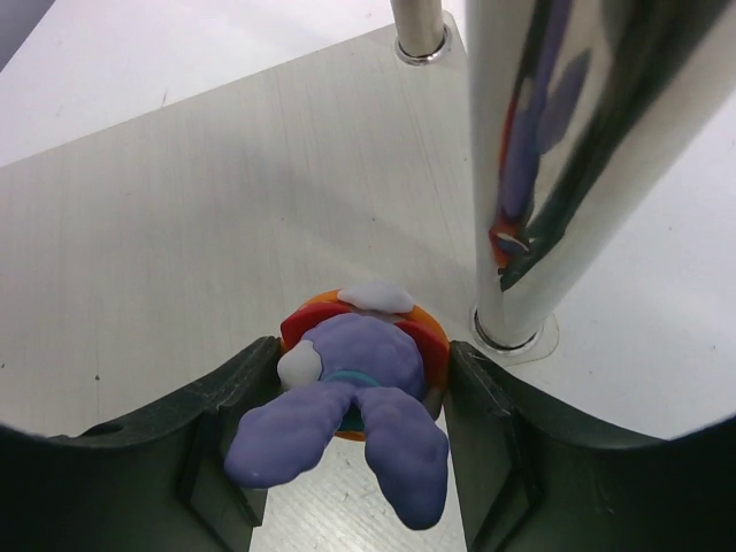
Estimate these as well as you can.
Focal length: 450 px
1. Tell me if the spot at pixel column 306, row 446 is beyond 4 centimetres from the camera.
yep
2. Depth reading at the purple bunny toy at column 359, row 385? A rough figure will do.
about 10 centimetres
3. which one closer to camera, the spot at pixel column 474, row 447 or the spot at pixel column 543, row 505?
the spot at pixel column 543, row 505
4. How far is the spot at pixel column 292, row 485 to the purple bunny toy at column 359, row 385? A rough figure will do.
about 19 centimetres
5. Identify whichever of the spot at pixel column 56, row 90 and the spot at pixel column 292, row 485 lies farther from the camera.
the spot at pixel column 56, row 90
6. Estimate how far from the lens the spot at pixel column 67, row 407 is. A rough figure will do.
about 24 centimetres
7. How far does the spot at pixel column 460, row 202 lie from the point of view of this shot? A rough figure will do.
about 22 centimetres
